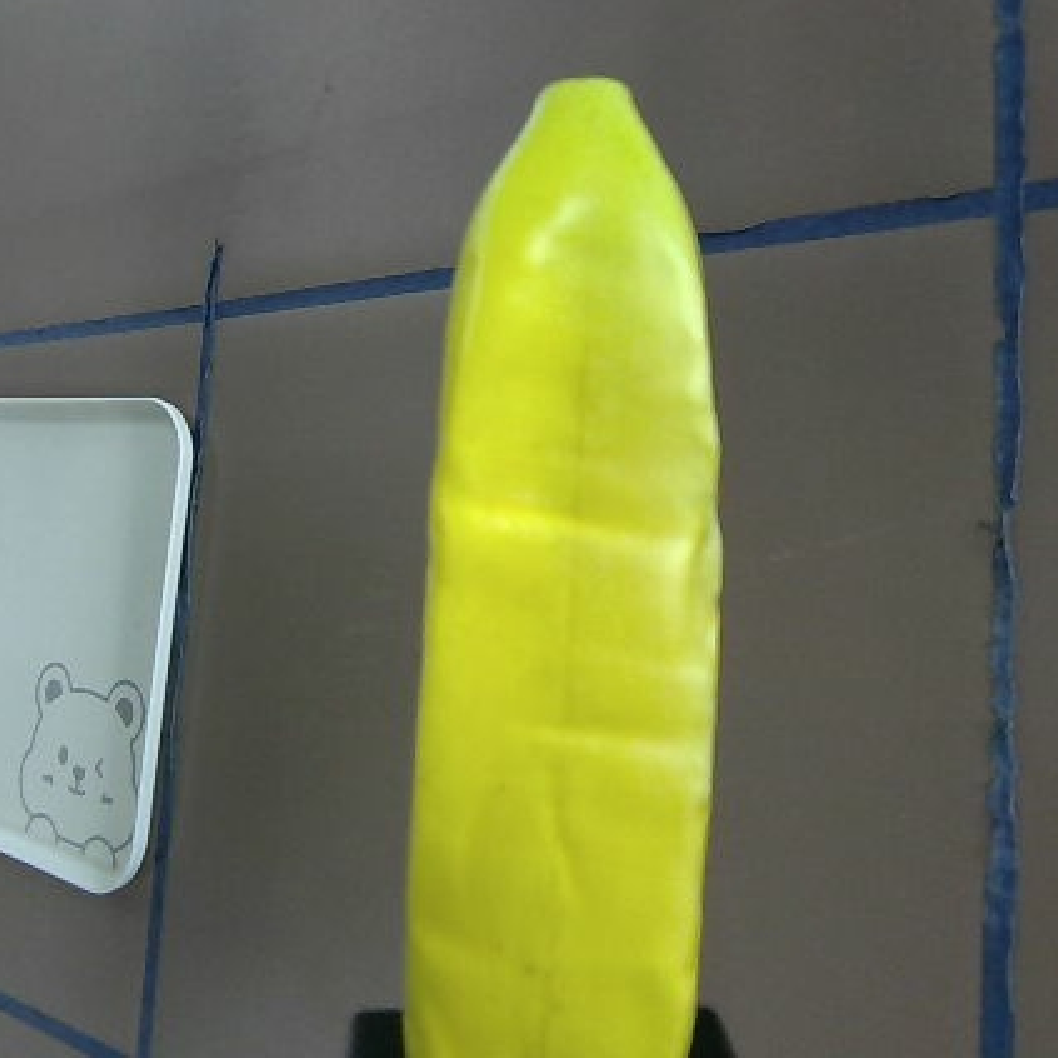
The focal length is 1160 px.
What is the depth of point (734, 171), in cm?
44.8
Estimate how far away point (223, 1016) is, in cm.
55.9
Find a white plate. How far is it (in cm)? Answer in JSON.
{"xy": [6, 564], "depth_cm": 72.1}
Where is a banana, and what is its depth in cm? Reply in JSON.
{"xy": [571, 589], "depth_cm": 10.1}
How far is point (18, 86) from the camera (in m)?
0.791
